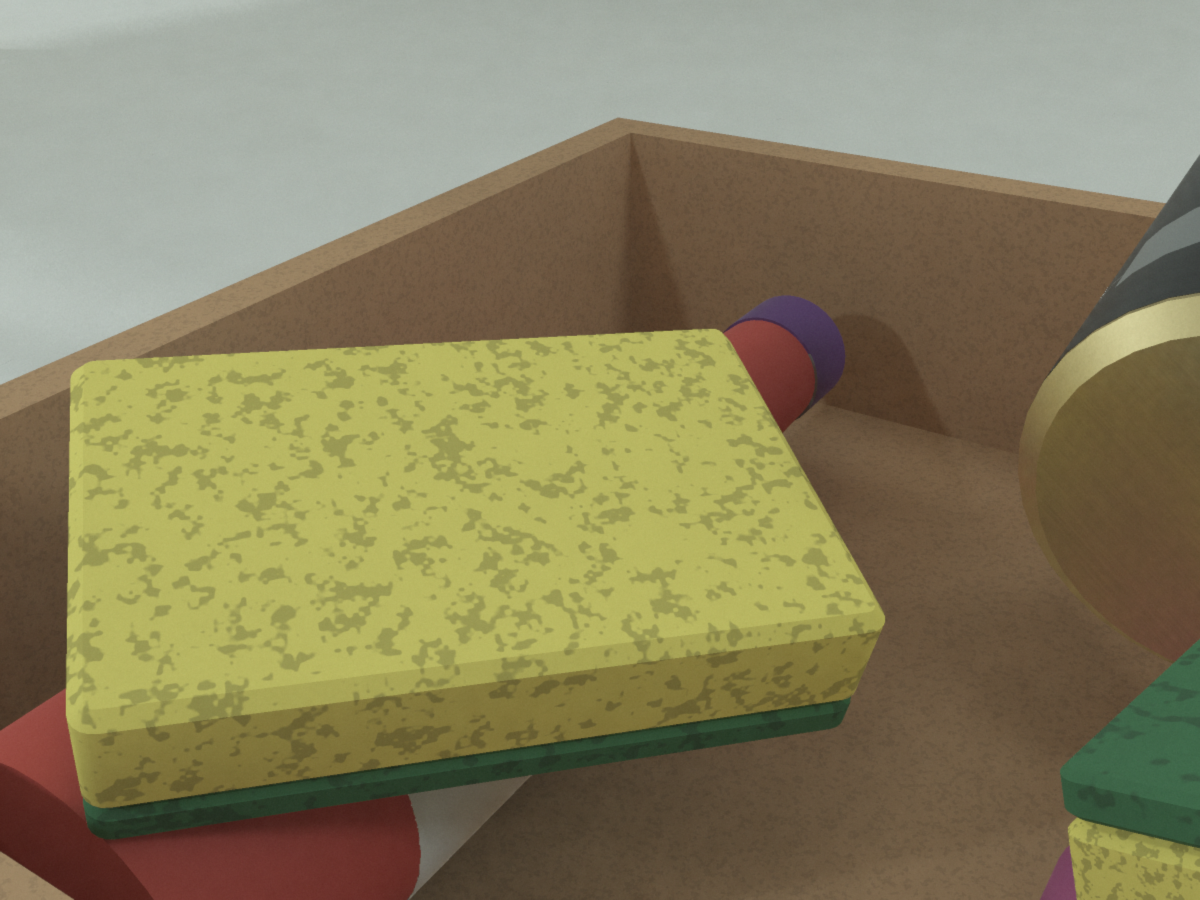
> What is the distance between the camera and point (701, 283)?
39.7 cm
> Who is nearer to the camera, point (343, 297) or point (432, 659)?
point (432, 659)
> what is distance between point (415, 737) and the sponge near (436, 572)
2.2 cm
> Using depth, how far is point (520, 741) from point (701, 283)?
24.2 cm
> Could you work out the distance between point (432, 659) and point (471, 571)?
1.6 cm
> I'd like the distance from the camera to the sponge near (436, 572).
17.6 cm
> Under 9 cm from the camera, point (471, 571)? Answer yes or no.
no
